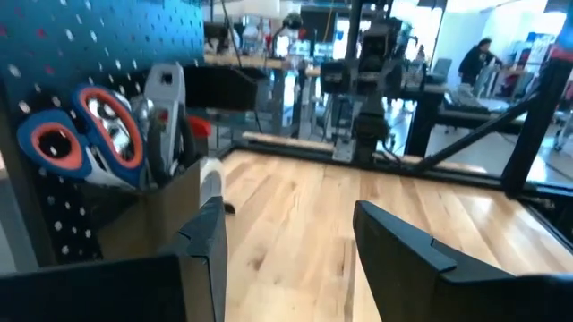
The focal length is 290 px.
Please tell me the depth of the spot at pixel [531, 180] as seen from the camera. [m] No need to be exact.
0.72 m

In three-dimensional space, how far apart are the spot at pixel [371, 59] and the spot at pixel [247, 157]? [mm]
423 mm

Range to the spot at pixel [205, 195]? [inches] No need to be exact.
20 in

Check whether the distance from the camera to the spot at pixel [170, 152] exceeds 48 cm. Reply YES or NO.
NO

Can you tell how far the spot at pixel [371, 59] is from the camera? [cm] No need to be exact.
52 cm

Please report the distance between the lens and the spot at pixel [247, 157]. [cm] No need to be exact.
81 cm

